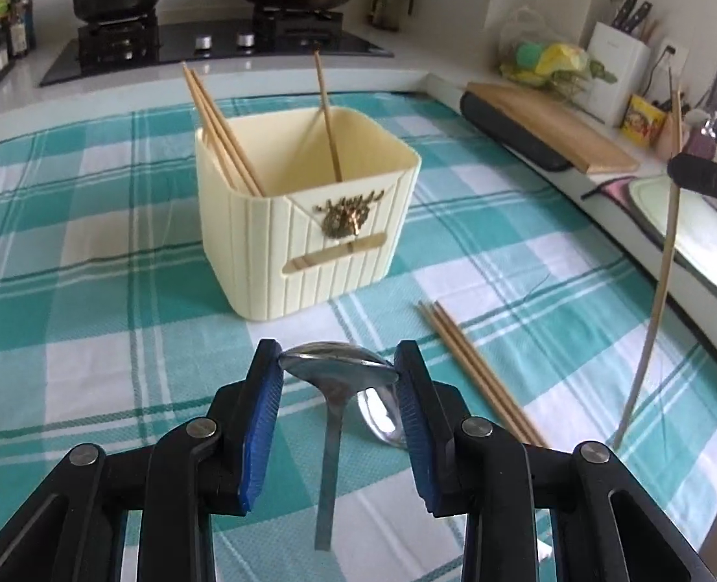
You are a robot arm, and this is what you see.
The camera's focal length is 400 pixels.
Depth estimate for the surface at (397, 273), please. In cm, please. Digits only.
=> 39.5
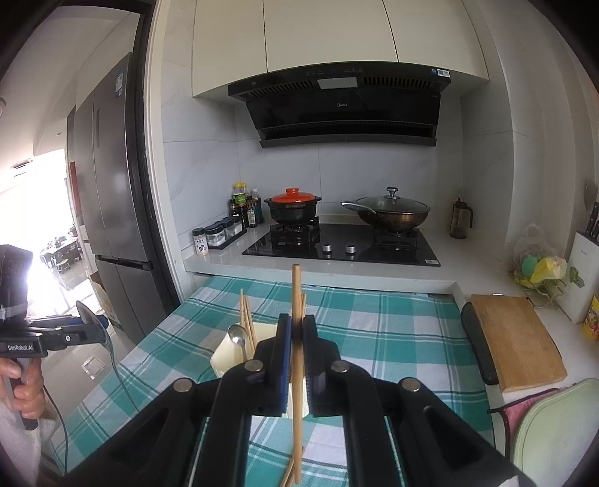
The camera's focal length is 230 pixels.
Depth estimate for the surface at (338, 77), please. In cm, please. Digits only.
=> 65.4
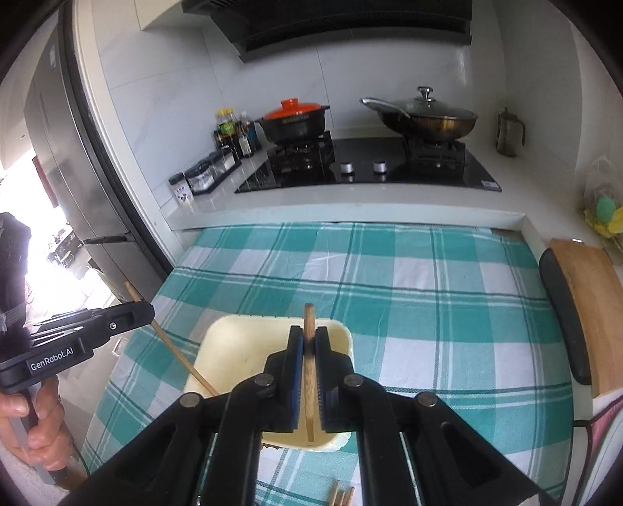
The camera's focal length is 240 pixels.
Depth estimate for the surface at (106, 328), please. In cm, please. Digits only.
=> 11.5
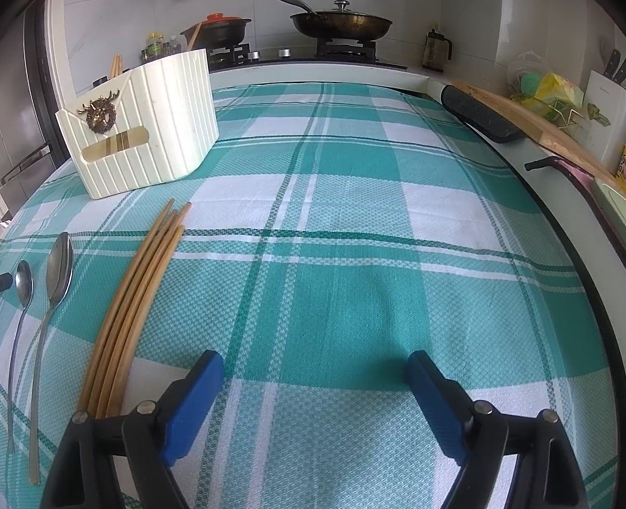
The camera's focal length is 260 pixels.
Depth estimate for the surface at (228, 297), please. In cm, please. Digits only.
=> 13.6
